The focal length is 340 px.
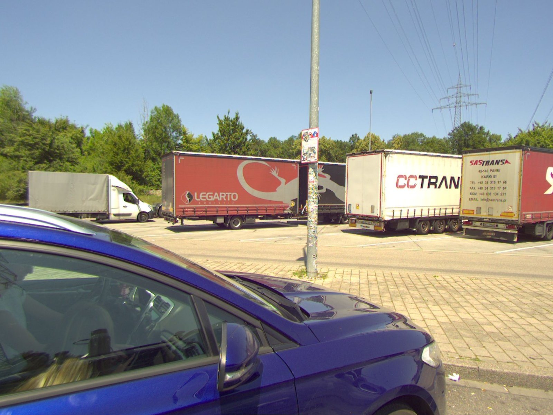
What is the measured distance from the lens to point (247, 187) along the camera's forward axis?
63.6 ft

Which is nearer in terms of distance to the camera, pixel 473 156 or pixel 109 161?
pixel 473 156

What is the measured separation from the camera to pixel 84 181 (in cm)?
2125

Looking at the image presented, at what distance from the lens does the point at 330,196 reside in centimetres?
2254

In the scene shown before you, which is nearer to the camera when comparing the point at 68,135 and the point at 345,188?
the point at 345,188

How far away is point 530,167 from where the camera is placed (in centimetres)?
1455

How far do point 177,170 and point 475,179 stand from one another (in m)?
14.3

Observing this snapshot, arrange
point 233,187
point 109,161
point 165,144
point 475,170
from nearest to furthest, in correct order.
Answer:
point 475,170
point 233,187
point 109,161
point 165,144

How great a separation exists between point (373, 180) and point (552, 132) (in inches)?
1339

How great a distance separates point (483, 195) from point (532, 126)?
3115 centimetres

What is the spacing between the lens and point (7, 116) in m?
39.3

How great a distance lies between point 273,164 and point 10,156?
33.1 metres

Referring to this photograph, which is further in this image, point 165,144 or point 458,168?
point 165,144

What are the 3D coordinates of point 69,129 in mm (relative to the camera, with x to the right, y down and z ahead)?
(-26715, -9618, 43233)

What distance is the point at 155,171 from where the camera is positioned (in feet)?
132

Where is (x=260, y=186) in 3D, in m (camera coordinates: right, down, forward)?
(-0.94, -1.14, 19.85)

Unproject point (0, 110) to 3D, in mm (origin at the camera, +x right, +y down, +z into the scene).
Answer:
(-31832, -10780, 38569)

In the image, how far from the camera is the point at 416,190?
17297 millimetres

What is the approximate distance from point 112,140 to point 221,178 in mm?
23977

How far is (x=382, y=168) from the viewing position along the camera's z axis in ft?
52.4

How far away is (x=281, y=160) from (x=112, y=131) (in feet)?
84.3

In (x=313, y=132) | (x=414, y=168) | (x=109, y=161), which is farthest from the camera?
(x=109, y=161)

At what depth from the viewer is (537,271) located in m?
7.97
